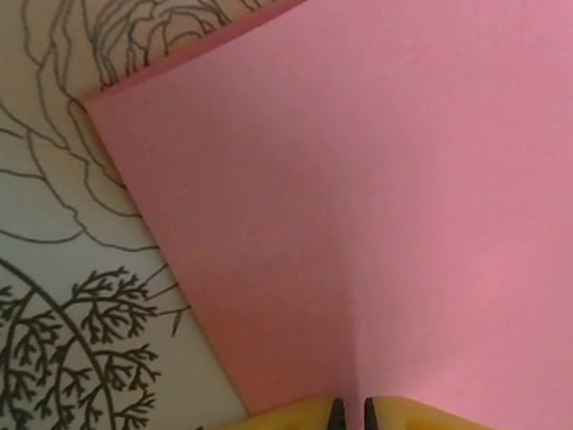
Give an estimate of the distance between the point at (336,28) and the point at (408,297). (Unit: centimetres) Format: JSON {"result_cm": 4.2}
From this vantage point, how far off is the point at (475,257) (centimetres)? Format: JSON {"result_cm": 10.0}
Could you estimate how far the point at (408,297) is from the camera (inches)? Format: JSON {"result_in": 3.7}
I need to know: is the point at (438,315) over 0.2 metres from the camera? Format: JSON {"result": false}
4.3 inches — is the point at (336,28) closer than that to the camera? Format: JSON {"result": true}
